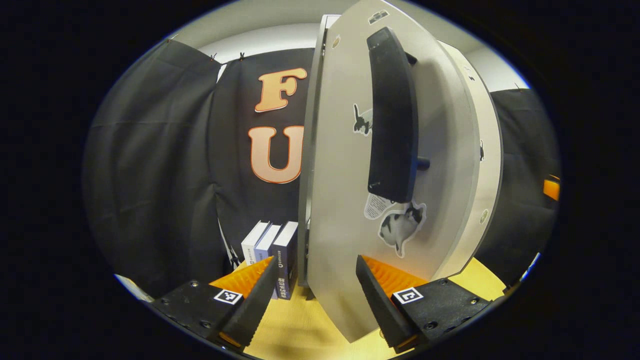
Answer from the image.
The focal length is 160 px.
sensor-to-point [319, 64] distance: 25.6 centimetres
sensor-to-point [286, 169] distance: 77.4 centimetres
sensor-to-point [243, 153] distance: 78.9 centimetres
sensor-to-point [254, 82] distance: 72.7 centimetres
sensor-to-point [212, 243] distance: 75.6 centimetres
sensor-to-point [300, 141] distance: 73.9 centimetres
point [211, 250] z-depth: 73.6 centimetres
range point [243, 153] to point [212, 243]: 65.7 centimetres
